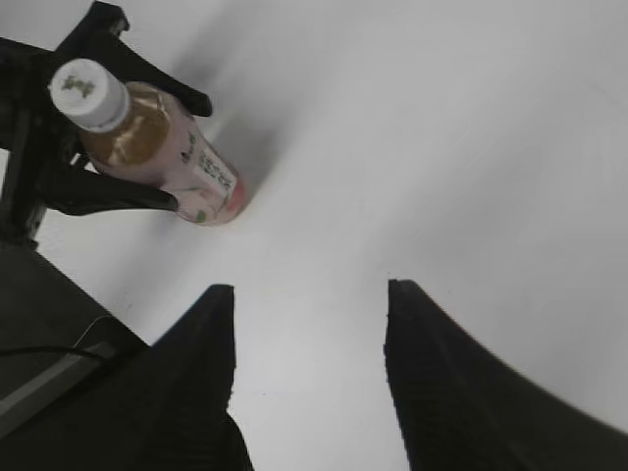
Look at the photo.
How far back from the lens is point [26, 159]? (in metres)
around 0.265 m
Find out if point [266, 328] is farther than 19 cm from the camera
yes
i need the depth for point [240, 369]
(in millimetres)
around 415 mm
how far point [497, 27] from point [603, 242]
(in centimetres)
around 20.8 cm
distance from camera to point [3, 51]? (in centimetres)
around 27.1 cm
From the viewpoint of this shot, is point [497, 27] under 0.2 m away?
no
